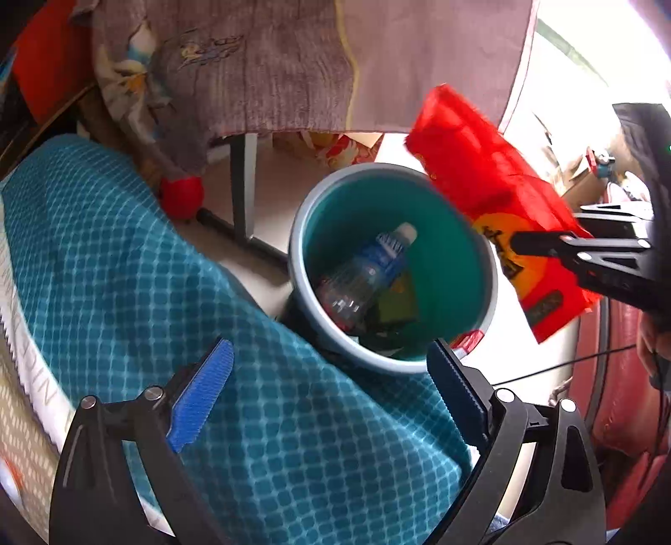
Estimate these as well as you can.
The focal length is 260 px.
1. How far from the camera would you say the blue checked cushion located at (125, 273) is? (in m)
~0.146 meters
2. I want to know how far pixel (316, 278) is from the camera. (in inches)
~13.7 inches
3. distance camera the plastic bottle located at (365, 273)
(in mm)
~320 millimeters
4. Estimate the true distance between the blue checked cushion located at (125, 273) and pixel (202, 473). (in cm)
~14.5 centimeters
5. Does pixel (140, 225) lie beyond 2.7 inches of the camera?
yes
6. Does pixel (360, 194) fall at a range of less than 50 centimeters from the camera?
yes
